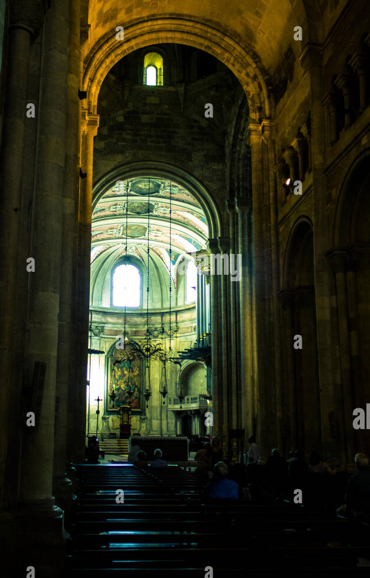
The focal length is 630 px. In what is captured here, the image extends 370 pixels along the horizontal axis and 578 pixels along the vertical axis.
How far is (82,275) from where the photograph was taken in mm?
18417

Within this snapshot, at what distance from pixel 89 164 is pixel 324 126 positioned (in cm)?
621

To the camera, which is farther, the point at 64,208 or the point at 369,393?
the point at 369,393

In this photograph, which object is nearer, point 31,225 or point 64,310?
point 31,225

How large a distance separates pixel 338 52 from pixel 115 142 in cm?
1265

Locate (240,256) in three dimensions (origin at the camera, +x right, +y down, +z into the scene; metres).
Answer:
(2.17, -1.28, 24.44)

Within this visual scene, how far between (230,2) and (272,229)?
6.82m

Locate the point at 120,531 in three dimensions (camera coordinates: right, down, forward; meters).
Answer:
(-0.58, 2.21, 5.76)

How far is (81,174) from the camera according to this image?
1580 centimetres

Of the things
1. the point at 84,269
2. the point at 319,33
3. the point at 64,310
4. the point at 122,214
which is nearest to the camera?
the point at 64,310

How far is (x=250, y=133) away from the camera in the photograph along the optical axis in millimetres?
19686

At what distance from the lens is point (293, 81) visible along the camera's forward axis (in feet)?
57.6

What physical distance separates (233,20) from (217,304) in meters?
10.8

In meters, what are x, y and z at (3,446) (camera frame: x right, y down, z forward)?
(-1.57, 1.37, 5.51)

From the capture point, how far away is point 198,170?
25970mm

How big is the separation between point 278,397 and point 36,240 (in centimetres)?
1200

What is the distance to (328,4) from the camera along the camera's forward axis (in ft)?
49.3

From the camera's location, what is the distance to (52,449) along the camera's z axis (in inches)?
242

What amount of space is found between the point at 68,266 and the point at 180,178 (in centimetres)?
1650

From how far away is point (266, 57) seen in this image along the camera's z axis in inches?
756

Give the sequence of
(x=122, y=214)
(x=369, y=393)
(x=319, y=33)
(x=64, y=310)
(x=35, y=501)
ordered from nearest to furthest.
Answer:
(x=35, y=501) → (x=64, y=310) → (x=369, y=393) → (x=319, y=33) → (x=122, y=214)

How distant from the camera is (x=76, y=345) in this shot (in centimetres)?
1720

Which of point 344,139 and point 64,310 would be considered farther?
point 344,139
